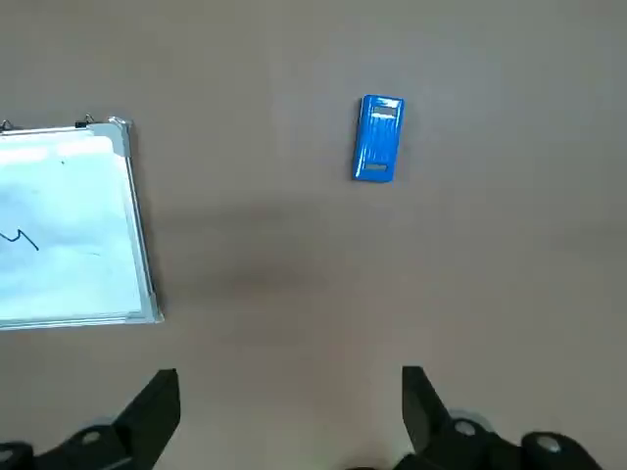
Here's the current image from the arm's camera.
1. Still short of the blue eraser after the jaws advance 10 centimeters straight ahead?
yes
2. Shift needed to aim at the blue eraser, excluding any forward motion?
right 9.4 centimeters, then up 17.5 centimeters
